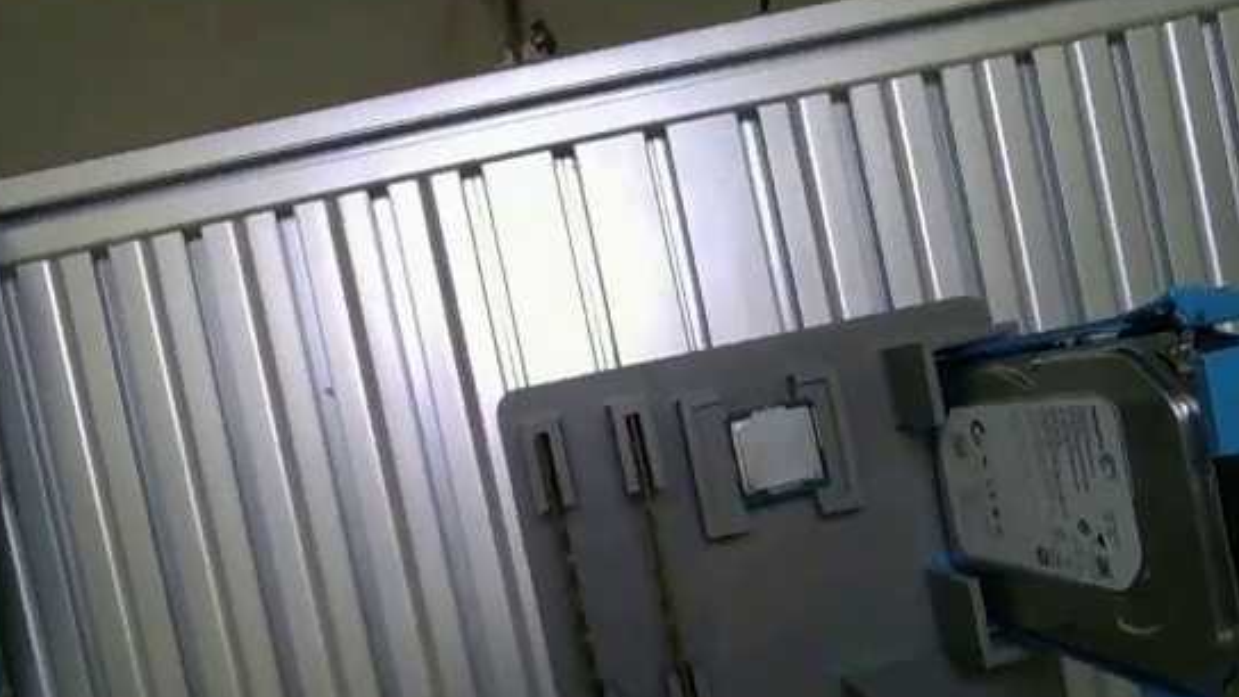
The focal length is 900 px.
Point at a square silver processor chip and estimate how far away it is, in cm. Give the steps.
Position in the image: (773, 440)
Endpoints: (768, 407), (786, 495)
Size in the image = sqrt((786 - 768)^2 + (495 - 407)^2) = 90 px
Physical size: about 3.6 cm
Depth = focal length * physical size / size in the image = 900 * 3.6 / 90 = 36.0 cm
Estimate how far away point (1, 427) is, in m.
0.38
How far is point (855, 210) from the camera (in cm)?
37.7
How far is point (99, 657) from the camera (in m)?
0.38
